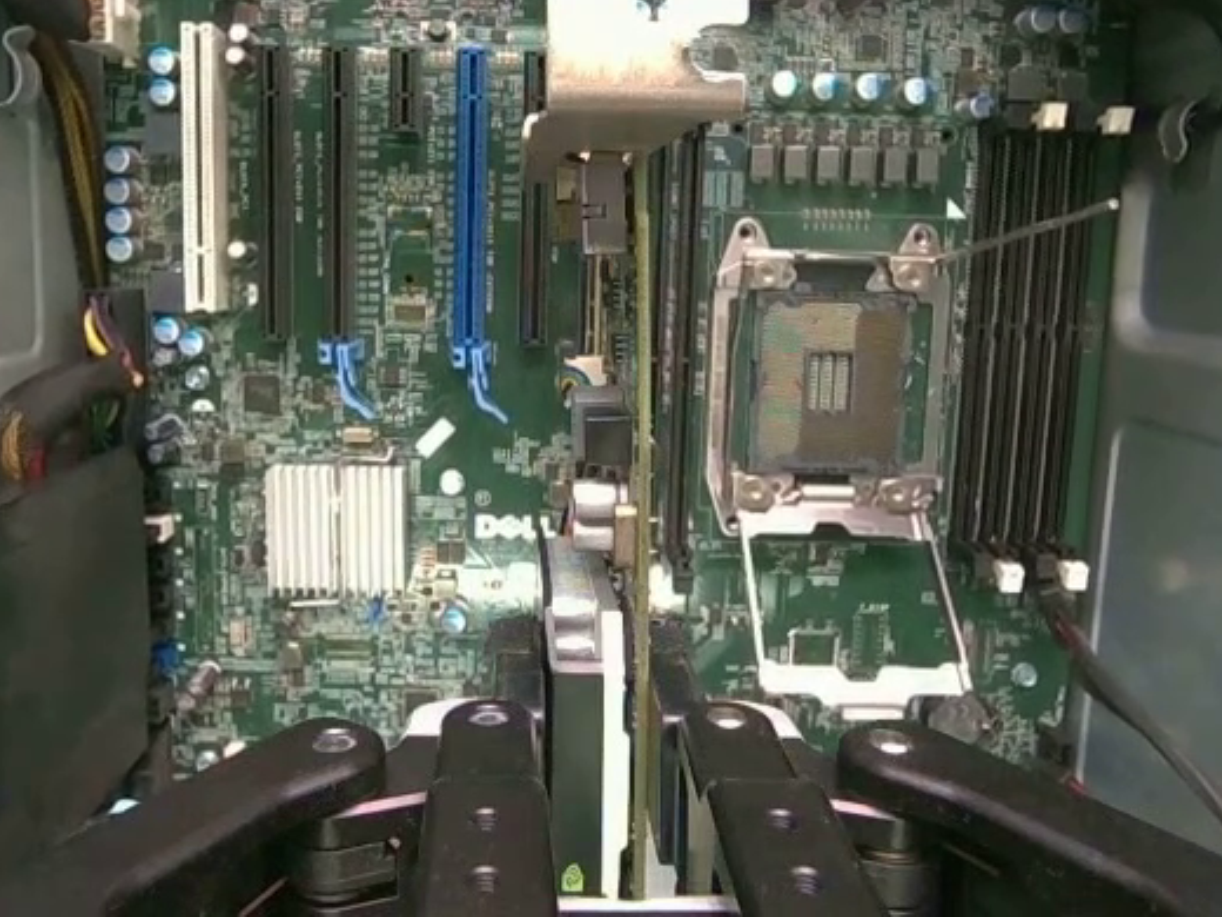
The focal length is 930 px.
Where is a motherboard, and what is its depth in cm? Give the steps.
Position in the image: (393, 328)
Endpoints: (153, 316), (1104, 300)
Size in the image = √((1104 − 153)² + (316 − 300)²) = 951 px
Actual size ≈ 30.7 cm
Depth = focal length × actual size ÷ size in the image = 930 × 30.7 ÷ 951 = 30.0 cm
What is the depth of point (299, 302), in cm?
29.5
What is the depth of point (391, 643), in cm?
30.8
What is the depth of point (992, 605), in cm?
31.1
